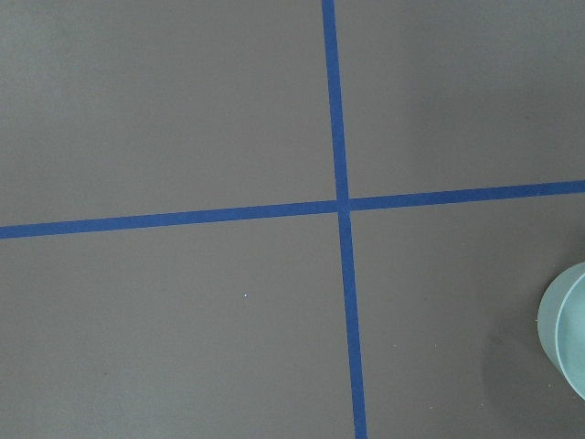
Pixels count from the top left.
Question: The pale cup @ <567, 334> is how far from the camera? In m, please.
Answer: 0.356 meters

Question: distance the pale cup @ <567, 334> and the spot at pixel <324, 247>
In m, please.
Answer: 0.217 meters

Question: I want to know how far the spot at pixel <526, 369> is from the camera. In m, please.
Answer: 0.360 meters

Question: Report the point-to-point distance between the spot at pixel <12, 299> and the spot at pixel <396, 289>. In m, please.
Answer: 0.327 meters

Question: Check whether the distance from the camera to the spot at pixel <324, 247> exceeds 0.2 meters.
Answer: yes

Question: More than 0.1 meters between the camera and the spot at pixel <579, 333>?
Answer: yes

Question: Estimate the camera's range to the spot at pixel <547, 250>. In m, please.
Answer: 0.358 meters

Question: Distance, the spot at pixel <547, 250> to the spot at pixel <579, 333>? In m, please.
Answer: 0.075 meters

